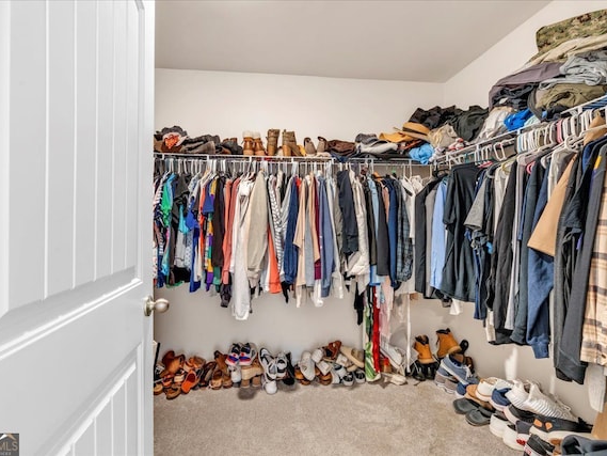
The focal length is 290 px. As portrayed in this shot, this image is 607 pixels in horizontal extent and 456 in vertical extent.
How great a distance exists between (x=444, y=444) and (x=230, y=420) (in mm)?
1266

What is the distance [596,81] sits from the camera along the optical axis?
4.04 ft

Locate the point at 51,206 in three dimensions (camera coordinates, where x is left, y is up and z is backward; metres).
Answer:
(0.36, 0.03, -0.41)

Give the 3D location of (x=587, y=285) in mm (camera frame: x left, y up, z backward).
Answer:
(-928, -189, -999)

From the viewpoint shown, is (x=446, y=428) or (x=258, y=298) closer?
(x=446, y=428)

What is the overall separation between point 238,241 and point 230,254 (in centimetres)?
10

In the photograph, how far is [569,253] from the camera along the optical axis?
108 centimetres

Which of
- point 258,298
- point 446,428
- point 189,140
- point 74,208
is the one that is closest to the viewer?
point 74,208

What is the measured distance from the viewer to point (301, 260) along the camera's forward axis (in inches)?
76.8

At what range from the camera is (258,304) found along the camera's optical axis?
2.53m

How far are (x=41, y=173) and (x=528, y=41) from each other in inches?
106

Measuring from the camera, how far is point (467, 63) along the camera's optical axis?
249 centimetres

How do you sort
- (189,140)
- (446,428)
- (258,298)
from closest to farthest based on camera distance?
(446,428) < (189,140) < (258,298)

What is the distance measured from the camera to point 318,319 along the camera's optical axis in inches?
103

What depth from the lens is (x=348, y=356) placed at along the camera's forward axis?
247 cm

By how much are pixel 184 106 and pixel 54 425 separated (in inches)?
100

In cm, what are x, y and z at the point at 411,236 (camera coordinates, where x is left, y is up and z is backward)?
(-75, -6, -209)

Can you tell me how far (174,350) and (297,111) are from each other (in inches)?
91.5

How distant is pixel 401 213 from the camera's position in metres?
2.11

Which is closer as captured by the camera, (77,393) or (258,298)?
(77,393)

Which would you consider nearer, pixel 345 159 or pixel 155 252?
pixel 155 252

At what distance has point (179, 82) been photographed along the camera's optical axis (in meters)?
2.47

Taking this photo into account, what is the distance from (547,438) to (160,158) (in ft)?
9.25
